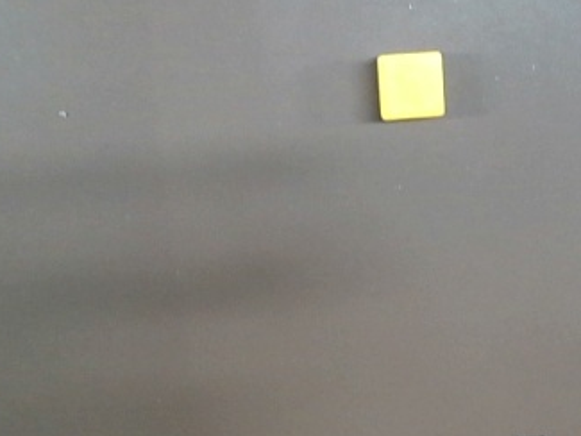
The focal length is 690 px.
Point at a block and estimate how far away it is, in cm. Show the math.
Location: (410, 75)
Edge pixels: (409, 51), (413, 119)
Span in the image = √((413 − 409)² + (119 − 51)²) = 68 px
Physical span ≈ 5.3 cm
Depth = focal length × physical span / span in the image = 690 × 5.3 / 68 = 53.8 cm
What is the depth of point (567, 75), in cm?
58.1
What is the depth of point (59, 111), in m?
0.595
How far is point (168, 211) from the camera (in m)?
0.611
